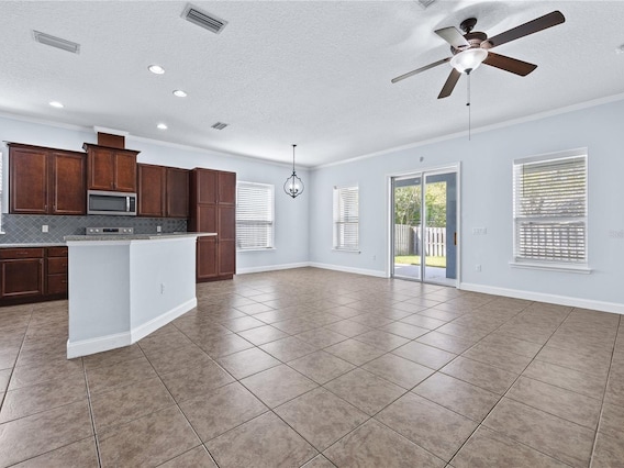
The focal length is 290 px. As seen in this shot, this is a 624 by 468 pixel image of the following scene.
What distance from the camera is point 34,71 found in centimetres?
324

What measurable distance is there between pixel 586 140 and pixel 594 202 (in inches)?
36.1

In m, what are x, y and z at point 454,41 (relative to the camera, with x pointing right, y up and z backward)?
(1.17, 1.60, -2.52)

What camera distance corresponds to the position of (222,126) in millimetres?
5158

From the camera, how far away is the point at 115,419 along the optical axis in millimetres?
1729

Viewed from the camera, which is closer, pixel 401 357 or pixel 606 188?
pixel 401 357

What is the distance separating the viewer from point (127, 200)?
17.0ft

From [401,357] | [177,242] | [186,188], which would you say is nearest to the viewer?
[401,357]

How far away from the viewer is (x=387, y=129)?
5.46 metres

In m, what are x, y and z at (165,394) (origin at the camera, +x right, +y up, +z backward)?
(-1.02, -1.12, -1.99)

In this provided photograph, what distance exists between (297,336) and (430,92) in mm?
3529

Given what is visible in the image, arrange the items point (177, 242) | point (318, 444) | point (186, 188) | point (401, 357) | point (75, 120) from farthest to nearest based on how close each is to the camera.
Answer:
point (186, 188)
point (75, 120)
point (177, 242)
point (401, 357)
point (318, 444)

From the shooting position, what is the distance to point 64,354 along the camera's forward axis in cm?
259

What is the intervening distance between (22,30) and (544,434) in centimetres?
504

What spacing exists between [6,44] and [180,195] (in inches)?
140

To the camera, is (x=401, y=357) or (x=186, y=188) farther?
(x=186, y=188)

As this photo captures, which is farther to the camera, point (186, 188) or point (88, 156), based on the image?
point (186, 188)

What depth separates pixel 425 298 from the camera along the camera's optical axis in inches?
196

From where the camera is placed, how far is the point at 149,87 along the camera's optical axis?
367 cm

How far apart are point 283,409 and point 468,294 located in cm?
442

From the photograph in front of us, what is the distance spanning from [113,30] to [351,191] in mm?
6084

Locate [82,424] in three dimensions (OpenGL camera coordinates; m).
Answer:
(-1.36, -1.13, -1.67)

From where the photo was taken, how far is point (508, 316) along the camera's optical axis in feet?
13.0
